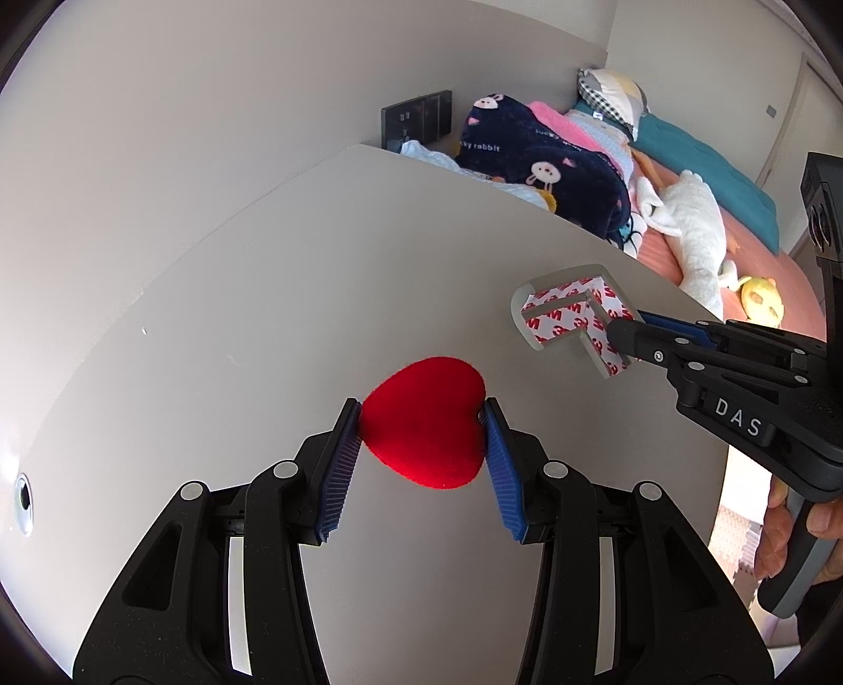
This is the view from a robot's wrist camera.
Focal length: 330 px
Question: How broad is the heart @ (420, 424)?
(A) 41 mm
(B) 65 mm
Answer: A

Question: the depth at the heart @ (420, 424)?
(A) 449 mm
(B) 167 mm
(C) 102 mm
(D) 274 mm
Answer: C

